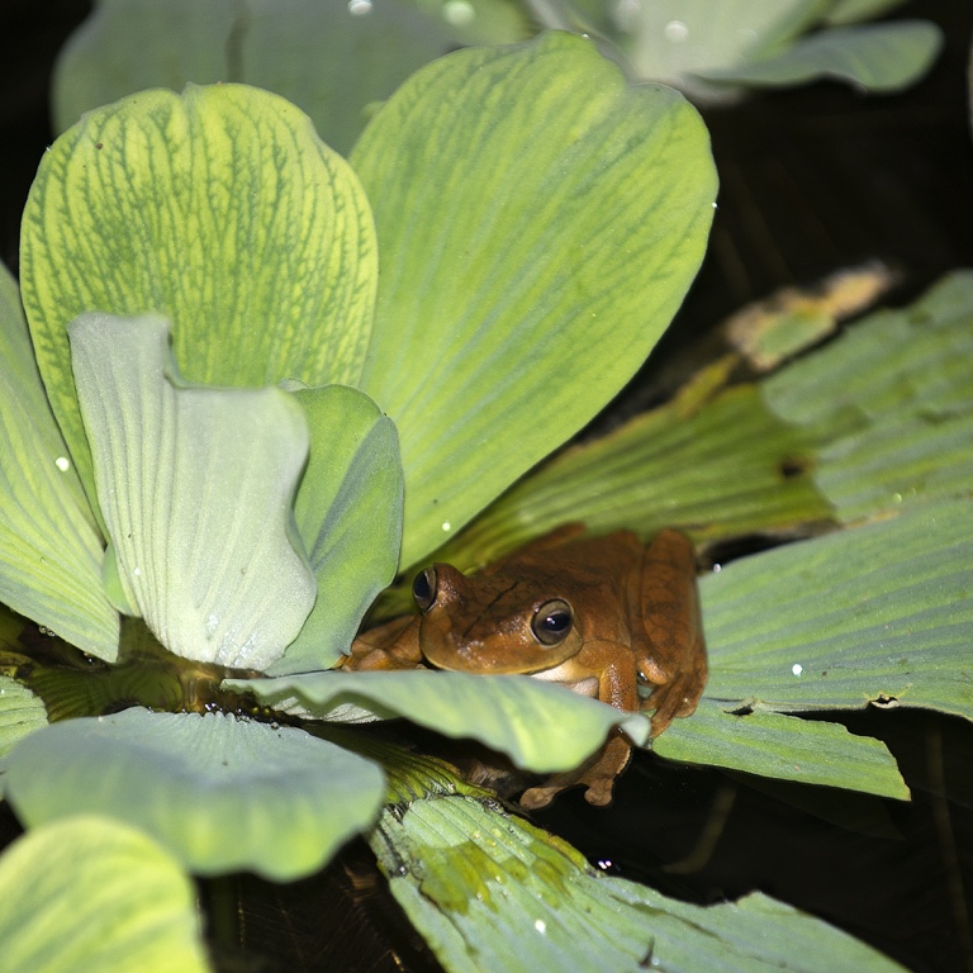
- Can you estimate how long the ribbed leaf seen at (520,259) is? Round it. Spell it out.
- Seven centimetres.
